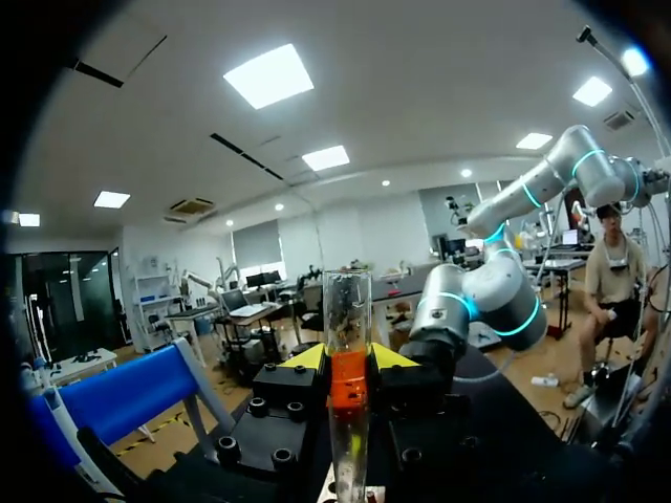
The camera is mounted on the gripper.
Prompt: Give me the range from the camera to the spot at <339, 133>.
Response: About 7.8 ft

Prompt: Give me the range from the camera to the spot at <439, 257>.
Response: About 16.1 ft

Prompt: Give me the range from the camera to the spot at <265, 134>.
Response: About 6.8 ft

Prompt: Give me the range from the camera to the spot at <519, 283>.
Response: About 0.8 ft

